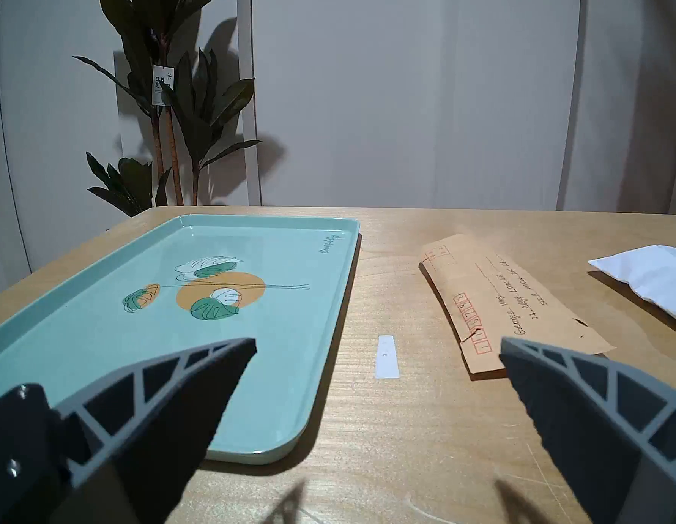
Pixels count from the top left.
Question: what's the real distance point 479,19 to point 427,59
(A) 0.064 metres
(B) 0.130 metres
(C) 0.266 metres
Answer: C

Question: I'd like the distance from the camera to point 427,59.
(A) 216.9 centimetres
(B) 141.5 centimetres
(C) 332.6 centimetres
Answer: B

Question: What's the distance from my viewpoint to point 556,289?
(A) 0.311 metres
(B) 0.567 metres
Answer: A

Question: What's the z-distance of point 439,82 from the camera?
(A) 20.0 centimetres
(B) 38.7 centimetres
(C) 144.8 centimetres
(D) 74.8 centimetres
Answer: C

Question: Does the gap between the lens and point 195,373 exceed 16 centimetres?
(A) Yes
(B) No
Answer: B

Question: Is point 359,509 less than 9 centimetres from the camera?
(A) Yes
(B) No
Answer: B

